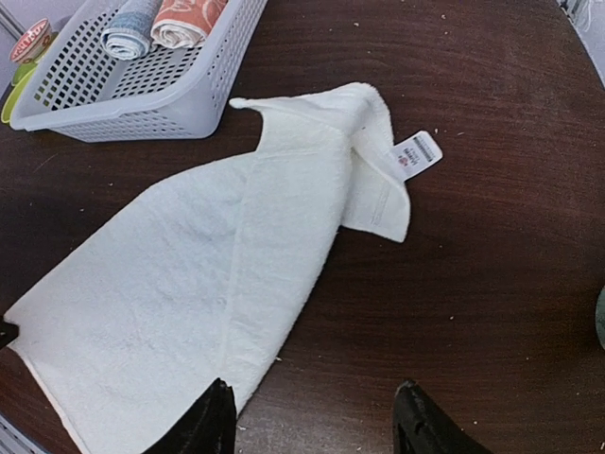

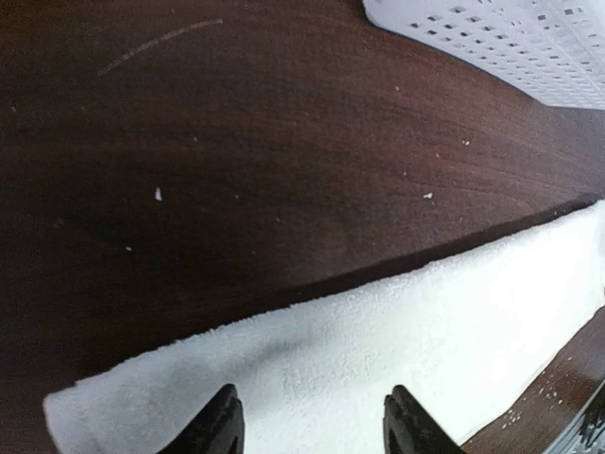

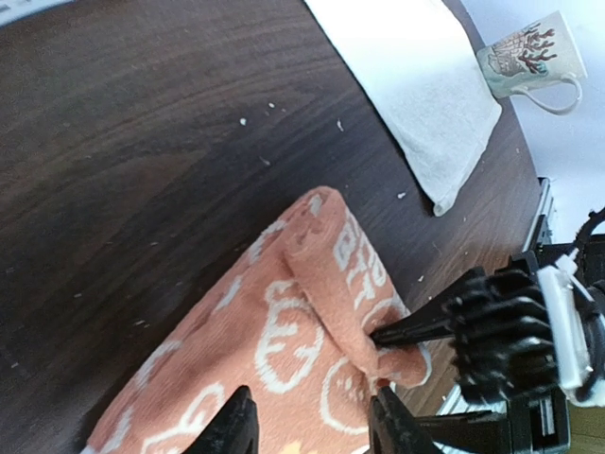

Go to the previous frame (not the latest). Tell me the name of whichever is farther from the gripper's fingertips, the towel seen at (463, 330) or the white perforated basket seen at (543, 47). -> The white perforated basket.
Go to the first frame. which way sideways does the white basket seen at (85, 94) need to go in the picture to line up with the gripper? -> Right.
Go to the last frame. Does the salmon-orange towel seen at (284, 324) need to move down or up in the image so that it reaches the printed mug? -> Up.
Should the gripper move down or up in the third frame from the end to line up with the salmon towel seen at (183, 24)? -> Up.
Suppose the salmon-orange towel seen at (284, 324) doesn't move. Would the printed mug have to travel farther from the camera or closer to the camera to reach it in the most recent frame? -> Closer.
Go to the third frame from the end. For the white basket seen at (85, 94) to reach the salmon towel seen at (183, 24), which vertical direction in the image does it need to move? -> Up.
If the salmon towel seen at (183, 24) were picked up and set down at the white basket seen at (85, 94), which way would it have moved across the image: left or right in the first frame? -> Left.
